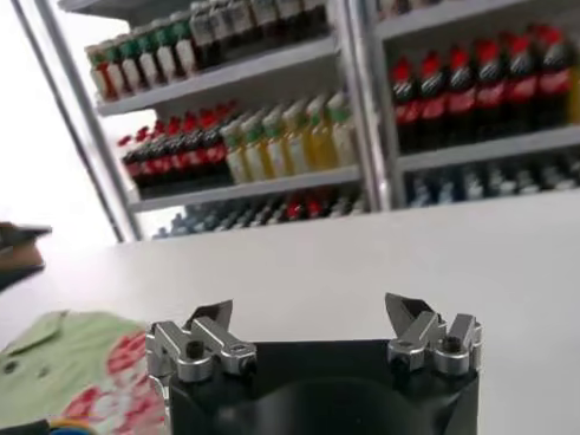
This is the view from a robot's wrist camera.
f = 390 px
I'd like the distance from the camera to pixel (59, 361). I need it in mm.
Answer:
Close to 466 mm.
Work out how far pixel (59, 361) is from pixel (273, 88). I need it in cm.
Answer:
About 123.5 cm, straight-line.
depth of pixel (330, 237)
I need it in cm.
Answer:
About 60.0 cm from the camera.
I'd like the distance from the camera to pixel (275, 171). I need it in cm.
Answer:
That's 126.2 cm.
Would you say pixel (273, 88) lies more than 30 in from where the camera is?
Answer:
Yes
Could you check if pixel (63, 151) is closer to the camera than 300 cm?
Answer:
Yes
